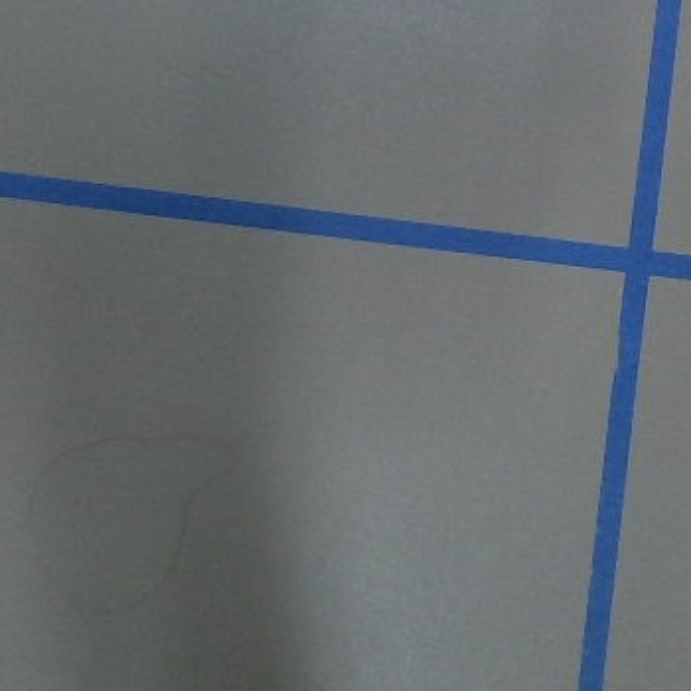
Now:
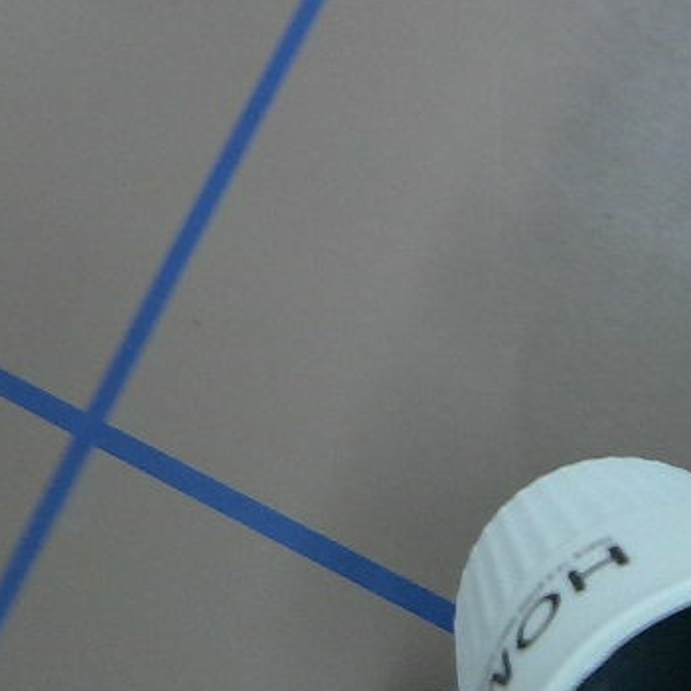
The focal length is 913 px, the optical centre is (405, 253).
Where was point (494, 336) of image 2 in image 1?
out of view
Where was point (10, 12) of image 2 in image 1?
out of view
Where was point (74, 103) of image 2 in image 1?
out of view
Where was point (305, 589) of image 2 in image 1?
out of view
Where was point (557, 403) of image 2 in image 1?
out of view
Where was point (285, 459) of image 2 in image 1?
out of view
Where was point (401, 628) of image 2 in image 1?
out of view
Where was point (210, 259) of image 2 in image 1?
out of view
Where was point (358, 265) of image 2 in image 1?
out of view
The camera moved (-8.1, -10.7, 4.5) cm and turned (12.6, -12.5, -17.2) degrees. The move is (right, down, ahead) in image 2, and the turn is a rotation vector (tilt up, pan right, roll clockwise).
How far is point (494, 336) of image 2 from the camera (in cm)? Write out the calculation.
In image 1: out of view, so can't triangulate
Estimated depth ≈ 35.2 cm
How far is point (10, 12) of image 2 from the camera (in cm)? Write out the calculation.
In image 1: out of view, so can't triangulate
Estimated depth ≈ 42.1 cm
